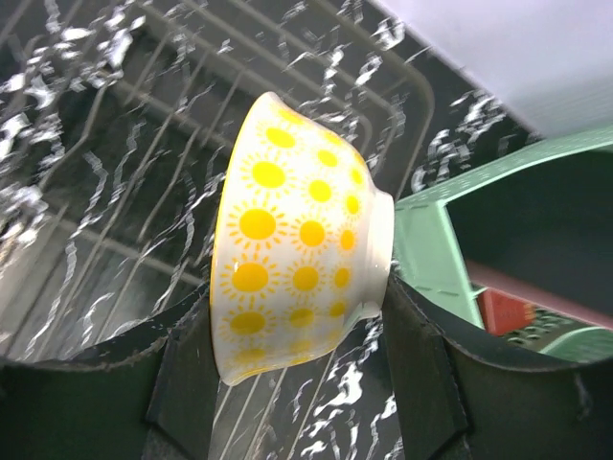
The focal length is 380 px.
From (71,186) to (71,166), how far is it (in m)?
0.015

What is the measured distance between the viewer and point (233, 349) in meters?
0.117

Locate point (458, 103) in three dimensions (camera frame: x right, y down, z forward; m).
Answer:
(0.162, -0.144, 0.409)

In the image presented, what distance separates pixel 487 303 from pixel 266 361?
0.283 metres

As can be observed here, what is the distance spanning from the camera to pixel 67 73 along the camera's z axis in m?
0.282

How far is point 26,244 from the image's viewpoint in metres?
0.273

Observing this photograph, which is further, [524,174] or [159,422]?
[524,174]

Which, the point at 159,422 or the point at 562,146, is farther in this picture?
the point at 562,146

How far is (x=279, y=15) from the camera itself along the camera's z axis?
0.340 m

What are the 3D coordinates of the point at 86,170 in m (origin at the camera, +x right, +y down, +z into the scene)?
(-0.172, -0.049, 0.287)

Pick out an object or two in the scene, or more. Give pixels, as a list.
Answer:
- rack wires (143, 191)

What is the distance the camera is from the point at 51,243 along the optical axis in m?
0.278

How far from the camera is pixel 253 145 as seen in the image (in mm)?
112

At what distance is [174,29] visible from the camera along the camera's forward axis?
0.309 metres

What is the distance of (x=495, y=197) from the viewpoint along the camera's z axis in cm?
38.3

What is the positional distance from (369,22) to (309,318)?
1.156 feet

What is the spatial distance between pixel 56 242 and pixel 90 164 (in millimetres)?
65

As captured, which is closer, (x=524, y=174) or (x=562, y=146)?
(x=562, y=146)
